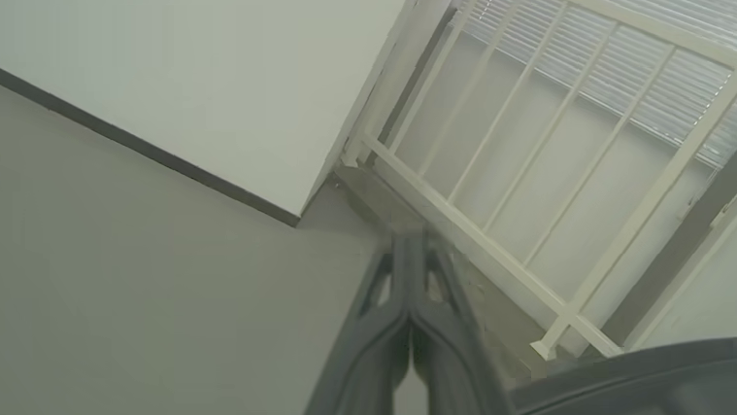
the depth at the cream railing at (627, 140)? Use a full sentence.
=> The cream railing at (627, 140) has a depth from the camera of 109.4 centimetres.
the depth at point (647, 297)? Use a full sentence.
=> Point (647, 297) has a depth from the camera of 103.9 centimetres.
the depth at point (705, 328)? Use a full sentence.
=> Point (705, 328) has a depth from the camera of 98.8 centimetres.
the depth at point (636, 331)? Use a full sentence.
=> Point (636, 331) has a depth from the camera of 105.7 centimetres.
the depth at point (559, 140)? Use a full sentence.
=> Point (559, 140) has a depth from the camera of 121.2 centimetres.
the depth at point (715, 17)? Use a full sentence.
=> Point (715, 17) has a depth from the camera of 99.2 centimetres.
